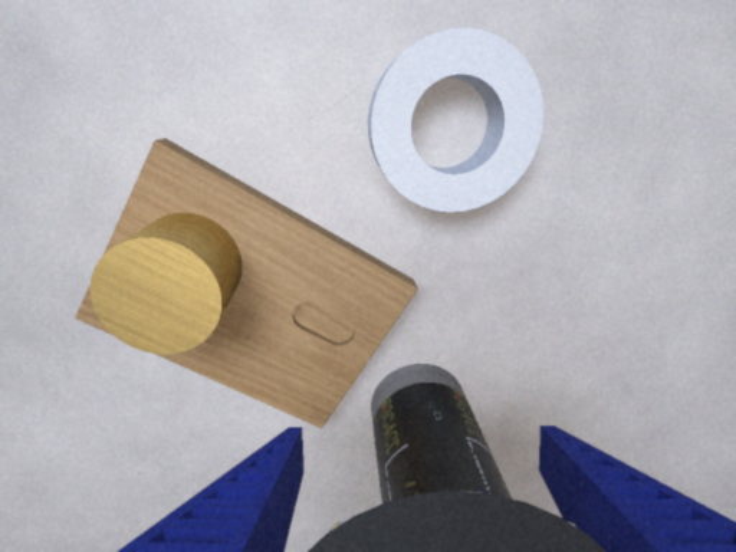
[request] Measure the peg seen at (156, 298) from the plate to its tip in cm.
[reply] approximately 3.4 centimetres
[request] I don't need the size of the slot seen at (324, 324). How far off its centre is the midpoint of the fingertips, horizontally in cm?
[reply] approximately 3.3 centimetres
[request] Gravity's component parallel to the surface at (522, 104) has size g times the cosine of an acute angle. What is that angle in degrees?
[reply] approximately 90 degrees
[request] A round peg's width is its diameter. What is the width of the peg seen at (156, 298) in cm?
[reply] approximately 3.9 centimetres
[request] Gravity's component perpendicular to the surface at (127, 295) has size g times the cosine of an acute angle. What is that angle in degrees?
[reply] approximately 0 degrees
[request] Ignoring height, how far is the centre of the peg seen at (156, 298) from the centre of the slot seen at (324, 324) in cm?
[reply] approximately 5.6 centimetres
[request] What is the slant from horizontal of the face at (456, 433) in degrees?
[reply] approximately 90 degrees
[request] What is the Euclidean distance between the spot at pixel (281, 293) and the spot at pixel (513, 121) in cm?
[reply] approximately 10.5 centimetres
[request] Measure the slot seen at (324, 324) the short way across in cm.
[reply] approximately 1.3 centimetres
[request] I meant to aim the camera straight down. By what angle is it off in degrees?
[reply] approximately 21 degrees
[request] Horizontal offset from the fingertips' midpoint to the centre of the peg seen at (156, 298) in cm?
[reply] approximately 8.9 centimetres
